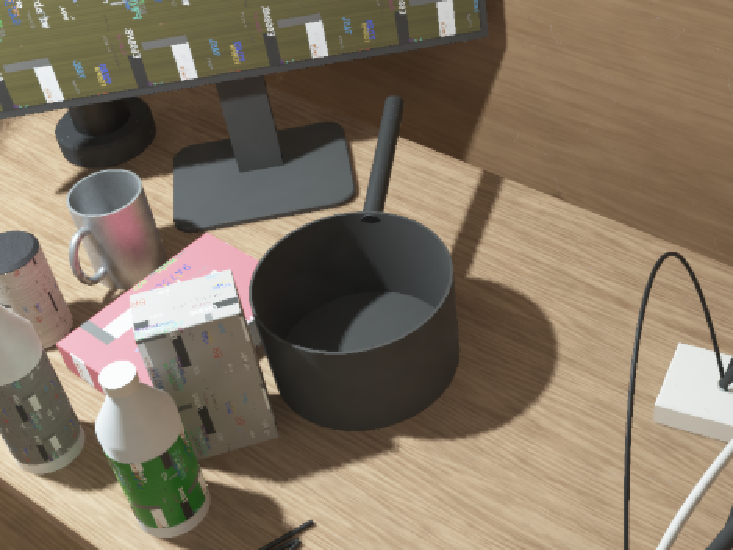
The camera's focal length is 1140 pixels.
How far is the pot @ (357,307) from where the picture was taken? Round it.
around 1.2 m
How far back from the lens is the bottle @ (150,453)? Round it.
around 1.0 m
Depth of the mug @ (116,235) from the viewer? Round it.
around 1.3 m
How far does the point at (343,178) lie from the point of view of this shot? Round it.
around 1.4 m
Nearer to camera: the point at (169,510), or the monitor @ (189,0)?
the point at (169,510)
